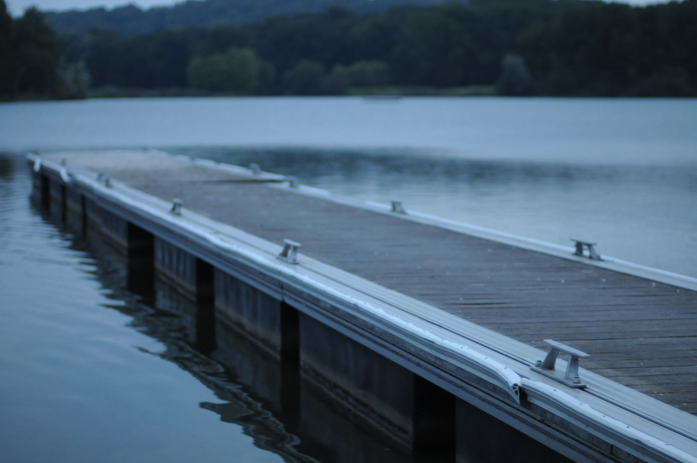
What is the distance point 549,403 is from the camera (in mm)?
3303

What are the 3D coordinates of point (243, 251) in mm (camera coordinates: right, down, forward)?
(-866, 161, 6504)

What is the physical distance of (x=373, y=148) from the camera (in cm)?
3350

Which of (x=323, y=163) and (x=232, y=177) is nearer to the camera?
(x=232, y=177)

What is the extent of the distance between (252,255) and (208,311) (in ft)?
6.17

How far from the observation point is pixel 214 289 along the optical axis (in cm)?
797

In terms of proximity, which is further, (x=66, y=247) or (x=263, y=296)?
(x=66, y=247)

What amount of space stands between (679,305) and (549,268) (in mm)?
1283

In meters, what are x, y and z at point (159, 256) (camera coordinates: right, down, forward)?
(-2.26, 0.30, 9.45)

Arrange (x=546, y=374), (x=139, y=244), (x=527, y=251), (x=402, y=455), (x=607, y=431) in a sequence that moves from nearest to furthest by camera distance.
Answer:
(x=607, y=431), (x=546, y=374), (x=402, y=455), (x=527, y=251), (x=139, y=244)

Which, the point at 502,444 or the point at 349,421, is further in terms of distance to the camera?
the point at 349,421

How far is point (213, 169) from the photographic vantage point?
14.7 metres

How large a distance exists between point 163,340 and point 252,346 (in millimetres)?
996

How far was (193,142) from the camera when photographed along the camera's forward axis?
36281mm

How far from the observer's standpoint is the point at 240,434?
5.24 metres

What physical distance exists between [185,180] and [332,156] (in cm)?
1671

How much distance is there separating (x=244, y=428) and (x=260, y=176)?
8.30 meters

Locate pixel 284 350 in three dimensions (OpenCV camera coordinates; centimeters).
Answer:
(-51, 94, 626)

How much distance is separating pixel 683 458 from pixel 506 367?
954 millimetres

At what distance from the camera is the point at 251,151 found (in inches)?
1216

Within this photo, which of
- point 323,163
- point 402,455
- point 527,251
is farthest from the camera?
point 323,163

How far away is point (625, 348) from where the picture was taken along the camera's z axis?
4.16 metres

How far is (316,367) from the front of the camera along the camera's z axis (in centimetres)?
577
